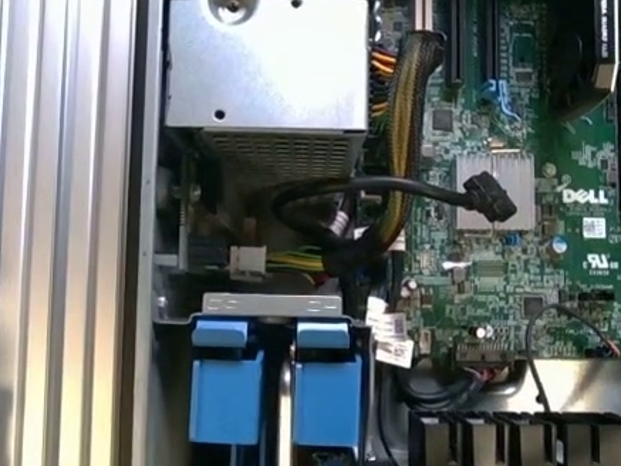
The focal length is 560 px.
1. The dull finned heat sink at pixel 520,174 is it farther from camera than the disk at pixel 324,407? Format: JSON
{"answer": true}
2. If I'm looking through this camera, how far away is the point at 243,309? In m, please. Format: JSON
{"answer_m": 0.178}
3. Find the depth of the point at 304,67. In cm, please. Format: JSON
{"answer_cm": 17.7}
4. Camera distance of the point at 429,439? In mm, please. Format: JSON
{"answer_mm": 233}
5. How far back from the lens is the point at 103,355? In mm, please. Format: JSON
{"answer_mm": 333}
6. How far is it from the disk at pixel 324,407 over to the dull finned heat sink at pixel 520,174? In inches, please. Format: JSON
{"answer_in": 7.7}
